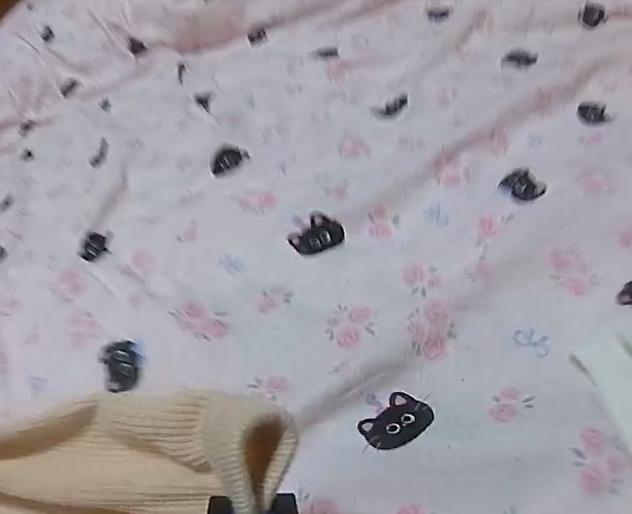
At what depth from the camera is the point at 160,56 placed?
628mm

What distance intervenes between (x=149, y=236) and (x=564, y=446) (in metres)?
0.290

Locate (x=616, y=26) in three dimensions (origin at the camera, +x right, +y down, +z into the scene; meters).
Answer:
(0.308, -0.252, 0.439)

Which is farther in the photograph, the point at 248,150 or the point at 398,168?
the point at 248,150

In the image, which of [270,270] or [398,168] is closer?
[270,270]

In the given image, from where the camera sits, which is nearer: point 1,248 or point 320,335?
point 320,335

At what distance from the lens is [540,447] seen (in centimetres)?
19.4

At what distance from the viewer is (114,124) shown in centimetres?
53.3

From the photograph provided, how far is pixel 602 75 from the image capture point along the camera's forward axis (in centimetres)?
38.7

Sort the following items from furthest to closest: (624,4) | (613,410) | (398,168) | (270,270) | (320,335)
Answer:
(624,4) > (398,168) > (270,270) > (320,335) > (613,410)

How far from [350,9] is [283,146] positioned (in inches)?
10.31

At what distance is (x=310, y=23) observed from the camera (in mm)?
570

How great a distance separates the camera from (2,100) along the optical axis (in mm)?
671

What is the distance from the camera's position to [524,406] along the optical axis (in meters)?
0.210

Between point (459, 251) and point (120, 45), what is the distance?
1.913 ft

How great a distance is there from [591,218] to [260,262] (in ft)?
0.652

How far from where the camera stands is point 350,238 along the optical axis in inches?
12.17

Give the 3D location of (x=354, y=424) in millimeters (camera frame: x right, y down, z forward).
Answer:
(17, 72, 221)

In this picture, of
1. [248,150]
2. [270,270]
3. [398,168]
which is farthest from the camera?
[248,150]

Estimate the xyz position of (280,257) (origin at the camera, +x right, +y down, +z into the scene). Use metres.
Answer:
(-0.021, 0.000, 0.309)

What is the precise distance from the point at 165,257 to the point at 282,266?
0.084m

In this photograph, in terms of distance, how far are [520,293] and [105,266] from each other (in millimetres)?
266

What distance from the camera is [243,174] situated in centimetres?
37.9
